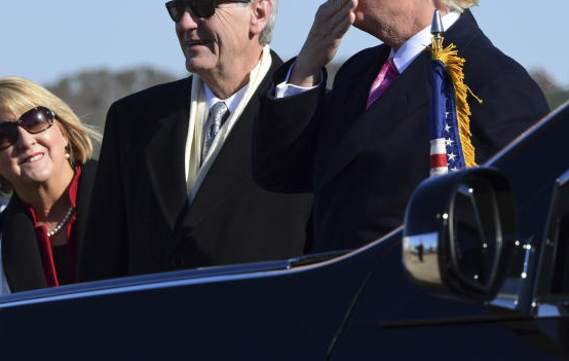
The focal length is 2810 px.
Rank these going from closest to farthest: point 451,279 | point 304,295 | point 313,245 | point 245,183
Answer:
point 451,279
point 304,295
point 313,245
point 245,183

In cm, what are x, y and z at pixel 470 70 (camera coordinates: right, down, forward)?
(45, -27, 683)

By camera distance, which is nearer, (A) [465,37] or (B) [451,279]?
(B) [451,279]

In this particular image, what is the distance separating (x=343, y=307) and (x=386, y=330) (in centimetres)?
15

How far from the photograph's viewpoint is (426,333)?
4256 millimetres

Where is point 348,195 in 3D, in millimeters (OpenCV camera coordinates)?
(153, 37, 6725)

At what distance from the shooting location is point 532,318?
160 inches

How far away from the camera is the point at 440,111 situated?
6542mm

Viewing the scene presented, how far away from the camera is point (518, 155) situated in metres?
4.34

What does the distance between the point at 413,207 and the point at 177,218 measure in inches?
194

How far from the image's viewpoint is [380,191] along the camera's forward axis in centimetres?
663

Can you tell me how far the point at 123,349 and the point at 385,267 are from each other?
0.54 meters

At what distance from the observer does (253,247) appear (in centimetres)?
859

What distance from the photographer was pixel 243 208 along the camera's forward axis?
8674 millimetres

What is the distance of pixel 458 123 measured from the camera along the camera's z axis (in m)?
6.54

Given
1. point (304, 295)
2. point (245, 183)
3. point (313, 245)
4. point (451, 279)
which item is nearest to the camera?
point (451, 279)

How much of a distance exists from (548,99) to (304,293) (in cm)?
316

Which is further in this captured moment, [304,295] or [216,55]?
[216,55]

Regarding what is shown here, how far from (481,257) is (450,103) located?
264 centimetres

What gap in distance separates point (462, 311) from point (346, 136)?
262 cm

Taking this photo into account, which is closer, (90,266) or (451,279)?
(451,279)

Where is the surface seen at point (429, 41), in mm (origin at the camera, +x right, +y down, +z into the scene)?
(376, -359, 7278)

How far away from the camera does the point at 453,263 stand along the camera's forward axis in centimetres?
385
